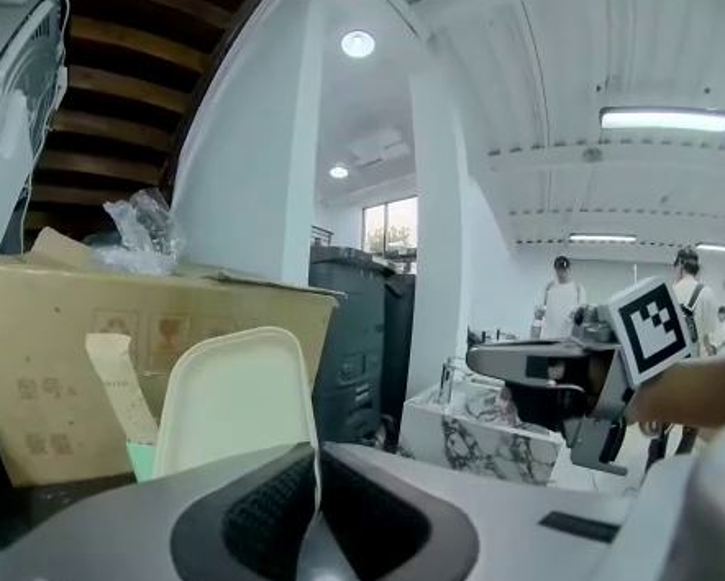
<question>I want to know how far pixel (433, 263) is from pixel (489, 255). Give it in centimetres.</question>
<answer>484.0 centimetres</answer>
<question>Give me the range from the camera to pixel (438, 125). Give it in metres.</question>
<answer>It's 1.307 metres away.</answer>
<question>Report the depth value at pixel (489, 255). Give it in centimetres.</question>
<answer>Close to 540.2 centimetres.</answer>
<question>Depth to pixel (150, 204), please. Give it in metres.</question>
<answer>0.327 metres from the camera.</answer>
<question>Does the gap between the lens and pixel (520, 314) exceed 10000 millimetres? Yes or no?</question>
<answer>no</answer>
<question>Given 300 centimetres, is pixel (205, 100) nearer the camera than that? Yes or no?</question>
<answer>yes</answer>
